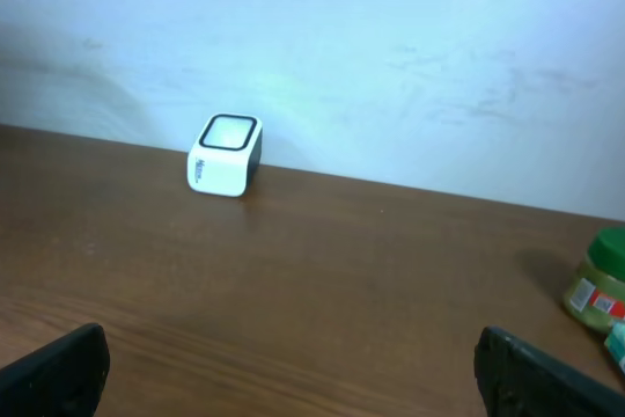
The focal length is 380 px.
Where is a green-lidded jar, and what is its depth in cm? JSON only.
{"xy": [615, 293], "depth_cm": 33.0}
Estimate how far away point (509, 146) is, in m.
0.548
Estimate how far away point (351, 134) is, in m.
0.604
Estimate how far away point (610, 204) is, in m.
0.549
